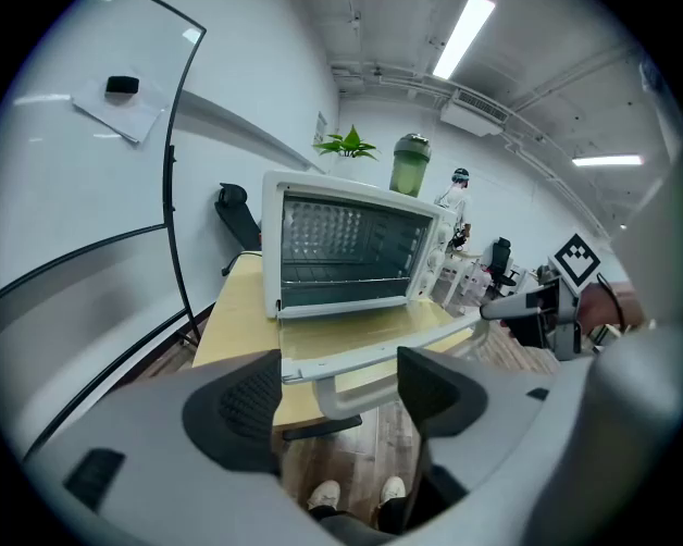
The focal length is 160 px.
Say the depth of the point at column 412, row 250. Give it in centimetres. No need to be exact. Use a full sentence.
The camera sees the point at column 412, row 250 at a depth of 40cm.
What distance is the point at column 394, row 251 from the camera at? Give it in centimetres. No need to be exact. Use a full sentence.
The camera is separated from the point at column 394, row 251 by 46cm.
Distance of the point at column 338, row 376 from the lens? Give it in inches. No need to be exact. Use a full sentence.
The distance from the camera to the point at column 338, row 376 is 9in.
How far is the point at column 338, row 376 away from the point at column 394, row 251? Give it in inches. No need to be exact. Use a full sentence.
The distance separating the point at column 338, row 376 and the point at column 394, row 251 is roughly 14in.
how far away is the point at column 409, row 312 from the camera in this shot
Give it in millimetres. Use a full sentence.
From the viewpoint of this photo, the point at column 409, row 312 is 421mm away.
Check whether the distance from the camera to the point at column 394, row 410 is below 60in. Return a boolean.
true
